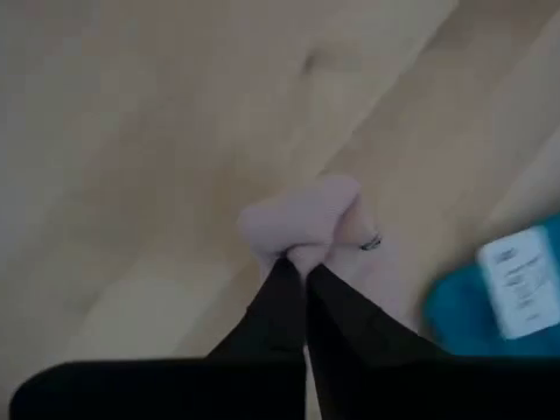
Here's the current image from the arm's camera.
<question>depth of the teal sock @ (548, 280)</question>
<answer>Approx. 7.9 in.</answer>
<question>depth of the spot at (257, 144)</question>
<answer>Approx. 7.1 in.</answer>
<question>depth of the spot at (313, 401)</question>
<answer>Approx. 7.8 in.</answer>
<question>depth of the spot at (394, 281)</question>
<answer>Approx. 8.0 in.</answer>
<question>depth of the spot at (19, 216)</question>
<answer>Approx. 6.3 in.</answer>
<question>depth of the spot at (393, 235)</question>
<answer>Approx. 7.9 in.</answer>
